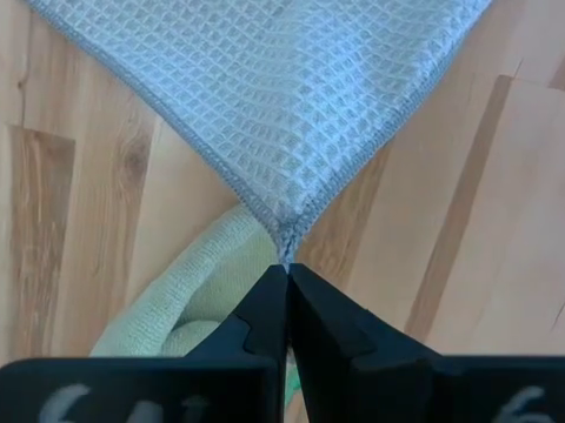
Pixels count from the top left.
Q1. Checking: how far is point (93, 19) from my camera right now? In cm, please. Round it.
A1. approximately 19cm

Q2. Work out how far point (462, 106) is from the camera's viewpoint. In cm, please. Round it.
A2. approximately 22cm

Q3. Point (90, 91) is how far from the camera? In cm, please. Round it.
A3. approximately 21cm

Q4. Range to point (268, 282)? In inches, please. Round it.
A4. approximately 4in

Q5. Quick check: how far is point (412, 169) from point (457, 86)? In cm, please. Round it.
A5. approximately 5cm

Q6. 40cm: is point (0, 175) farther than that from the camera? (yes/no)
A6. no

